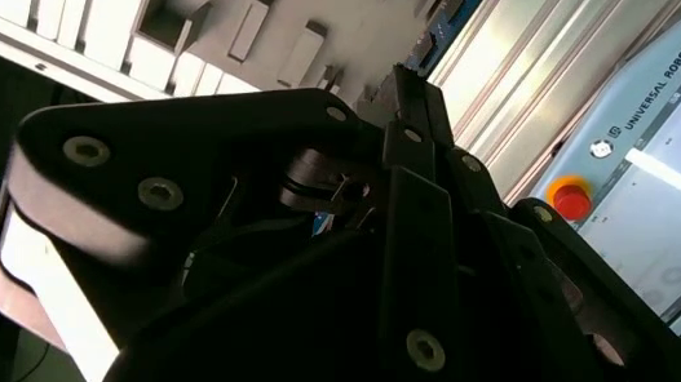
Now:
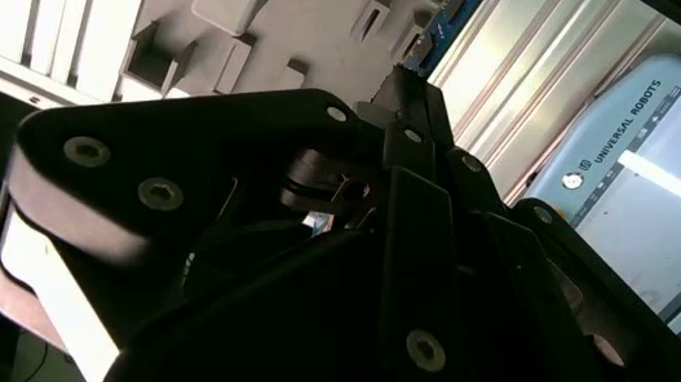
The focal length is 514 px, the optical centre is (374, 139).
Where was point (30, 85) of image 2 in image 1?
[36, 51]
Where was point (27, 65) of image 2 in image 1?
[34, 30]
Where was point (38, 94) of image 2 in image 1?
[44, 61]
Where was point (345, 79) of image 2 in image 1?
[365, 43]
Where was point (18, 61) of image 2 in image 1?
[24, 25]
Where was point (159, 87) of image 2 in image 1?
[172, 48]
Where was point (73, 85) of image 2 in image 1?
[80, 51]
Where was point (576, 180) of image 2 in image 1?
[605, 148]
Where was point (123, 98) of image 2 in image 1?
[131, 69]
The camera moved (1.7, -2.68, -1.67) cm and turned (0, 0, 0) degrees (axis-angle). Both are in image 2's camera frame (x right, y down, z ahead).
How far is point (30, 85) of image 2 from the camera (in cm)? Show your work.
In image 1: (36, 51)
Lens distortion: small
Corrected for the turn = (36, 51) rotated by (0, 0, 0) degrees = (36, 51)
Disparity in y = 51 - 85 = -34 px
Pixels from centre = 51 - 139 = -88 px
Depth = (focal length * move down - pixels from centre * move ahead) / disparity = (514 * (-2.68) - (-88) * (-1.67)) / (-34) = (-1377.52 - 146.96) / (-34) = -1524.48 / (-34) = 44.8 cm
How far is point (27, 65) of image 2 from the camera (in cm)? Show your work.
In image 1: (34, 30)
Lens distortion: small
Corrected for the turn = (34, 30) rotated by (0, 0, 0) degrees = (34, 30)
Disparity in y = 30 - 65 = -35 px
Pixels from centre = 30 - 139 = -109 px
Depth = (focal length * move down - pixels from centre * move ahead) / disparity = (514 * (-2.68) - (-109) * (-1.67)) / (-35) = (-1377.52 - 182.03) / (-35) = -1559.55 / (-35) = 44.6 cm
